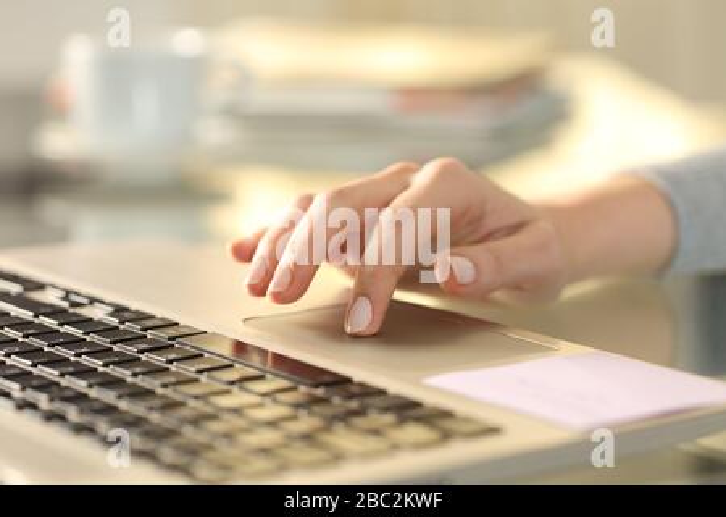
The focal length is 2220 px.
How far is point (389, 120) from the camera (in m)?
1.672
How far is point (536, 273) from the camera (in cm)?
105.8
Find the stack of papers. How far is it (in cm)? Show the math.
Position in the image: (379, 96)
Edges: (221, 96), (560, 96)
Span in pixels = 560 - 221 = 339 px
True span ≈ 25.6 cm
Depth = focal length × true span / span in pixels = 2220 × 25.6 / 339 = 167.6 cm
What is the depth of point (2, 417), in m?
0.809
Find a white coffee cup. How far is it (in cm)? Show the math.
Position in the image: (136, 94)
Edges: (70, 113), (205, 76)
Span in pixels = √((205 - 70)² + (113 - 76)²) = 140 px
True span ≈ 10.0 cm
Depth = focal length × true span / span in pixels = 2220 × 10.0 / 140 = 158.6 cm
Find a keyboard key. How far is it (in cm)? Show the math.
Position in the image: (265, 359)
Edges: (179, 340), (344, 380)
Span in pixels = √((344 - 179)² + (380 - 340)²) = 170 px
True span ≈ 6.5 cm
Depth = focal length × true span / span in pixels = 2220 × 6.5 / 170 = 84.9 cm
